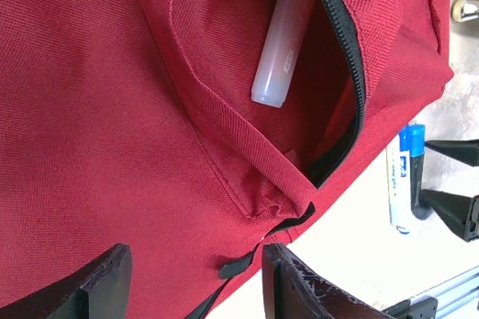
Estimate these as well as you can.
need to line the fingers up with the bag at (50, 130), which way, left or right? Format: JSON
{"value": "left"}
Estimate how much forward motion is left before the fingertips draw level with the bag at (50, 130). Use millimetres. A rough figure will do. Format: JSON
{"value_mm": 63}
